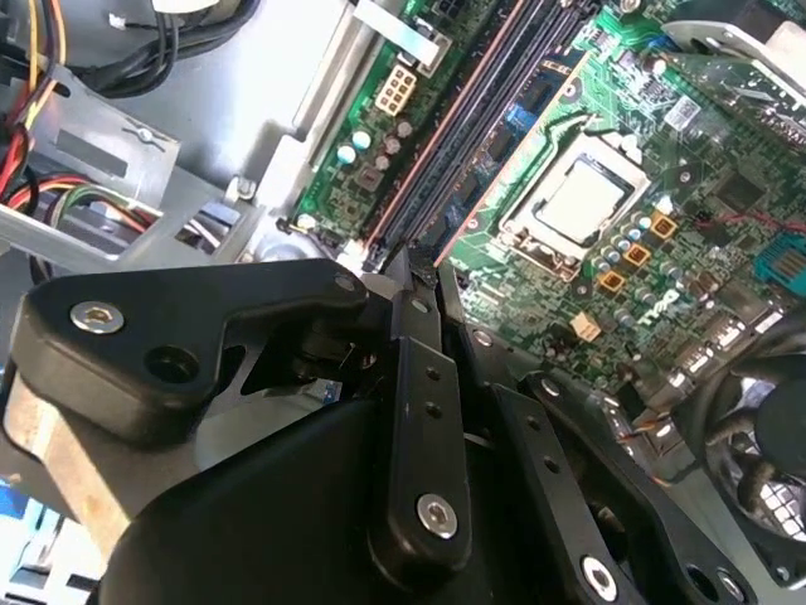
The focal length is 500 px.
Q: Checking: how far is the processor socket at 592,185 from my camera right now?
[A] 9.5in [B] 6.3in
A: [A] 9.5in
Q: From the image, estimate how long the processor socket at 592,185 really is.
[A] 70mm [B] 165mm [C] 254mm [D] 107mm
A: [A] 70mm
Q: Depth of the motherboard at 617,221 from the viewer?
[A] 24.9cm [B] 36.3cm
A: [A] 24.9cm
